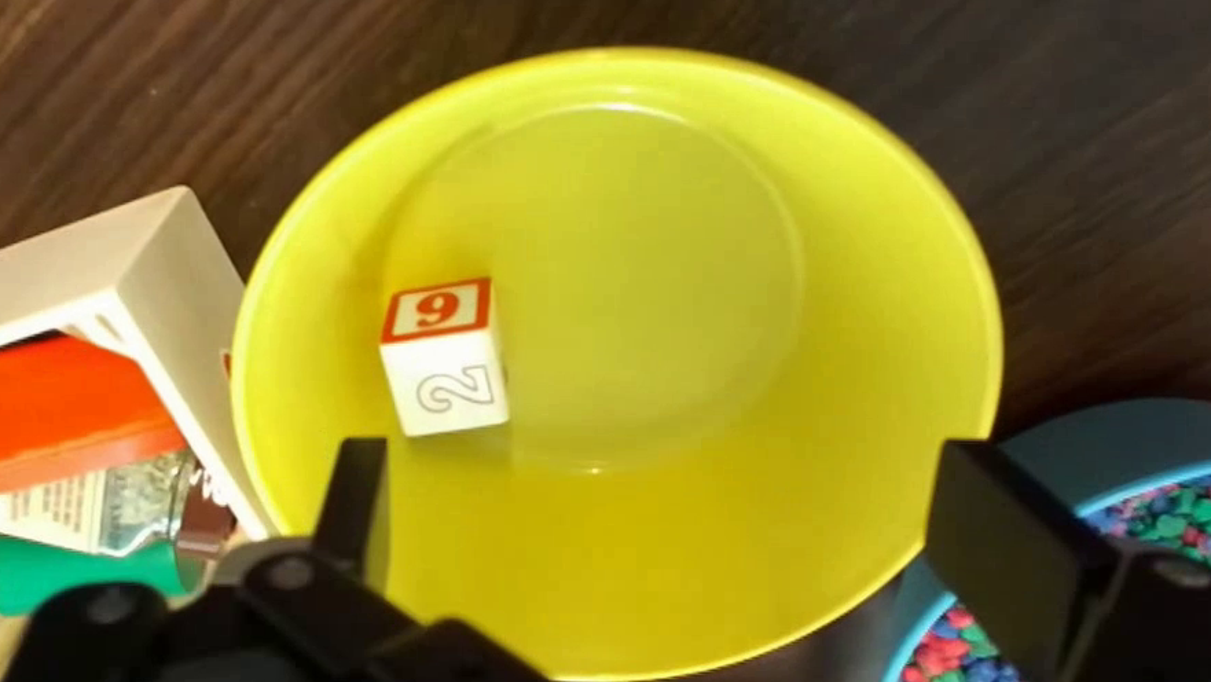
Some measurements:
If the block near (439, 330) were picked up and set down at the blue bowl near (1104, 454), it would have traveled across the image to the right.
To get the yellow bowl near (719, 241) to the position of the block near (439, 330), move it in camera terms 3.0 inches to the left, 1.0 inches down and 0.5 inches back.
To be in the horizontal centre of the wrist-camera image, the wooden box near (127, 275) would need to be nudged to the right.
Toward the yellow bowl near (719, 241), the blue bowl near (1104, 454) must move in the image in this vertical direction: up.
Considering only the image's vertical axis, the way the wooden box near (127, 275) lies from the blue bowl near (1104, 454) is up.
